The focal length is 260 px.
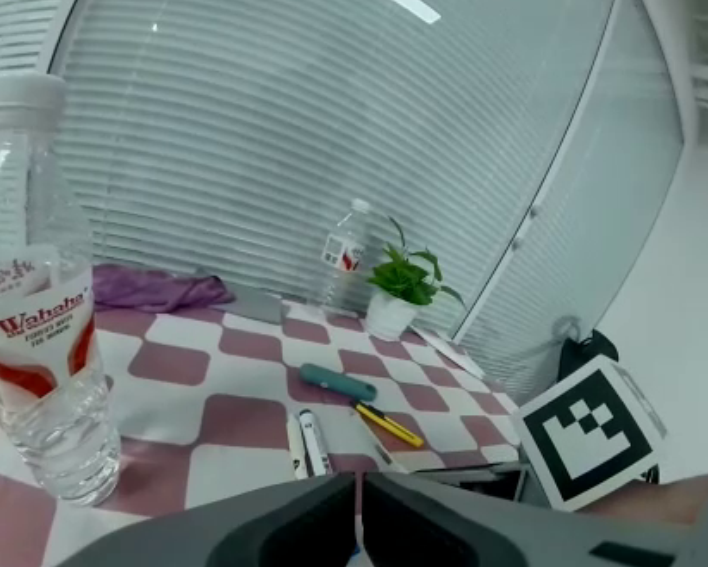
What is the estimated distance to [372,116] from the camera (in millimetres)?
493

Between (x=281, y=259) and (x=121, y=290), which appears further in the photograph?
(x=281, y=259)

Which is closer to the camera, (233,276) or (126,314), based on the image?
(126,314)

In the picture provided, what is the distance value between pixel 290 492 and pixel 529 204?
2.837ft

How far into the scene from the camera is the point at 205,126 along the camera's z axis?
0.41m

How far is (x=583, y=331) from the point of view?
118.8 cm

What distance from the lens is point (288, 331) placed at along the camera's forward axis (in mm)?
411

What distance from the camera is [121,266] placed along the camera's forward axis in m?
0.33

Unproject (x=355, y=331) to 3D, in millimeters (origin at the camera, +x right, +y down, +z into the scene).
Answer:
(3, 95, 510)

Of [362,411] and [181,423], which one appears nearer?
[181,423]

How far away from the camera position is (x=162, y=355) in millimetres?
251

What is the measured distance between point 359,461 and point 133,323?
0.33 metres

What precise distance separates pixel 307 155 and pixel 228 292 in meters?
0.29

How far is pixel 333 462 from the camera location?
0.679 ft

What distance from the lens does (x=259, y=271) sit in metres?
0.53

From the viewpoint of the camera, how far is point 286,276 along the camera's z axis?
0.55 meters

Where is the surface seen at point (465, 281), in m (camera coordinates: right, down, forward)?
(0.325, -0.013, 0.730)

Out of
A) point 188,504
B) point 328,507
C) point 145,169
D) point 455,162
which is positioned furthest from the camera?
point 455,162

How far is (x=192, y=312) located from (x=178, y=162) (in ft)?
0.90

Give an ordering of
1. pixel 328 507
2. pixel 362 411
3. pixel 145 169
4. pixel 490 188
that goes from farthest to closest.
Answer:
1. pixel 490 188
2. pixel 145 169
3. pixel 362 411
4. pixel 328 507

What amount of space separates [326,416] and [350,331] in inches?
9.58

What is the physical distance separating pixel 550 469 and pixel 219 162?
0.58 metres

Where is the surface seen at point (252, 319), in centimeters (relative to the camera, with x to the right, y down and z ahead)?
(-16.5, 5.5, 40.3)
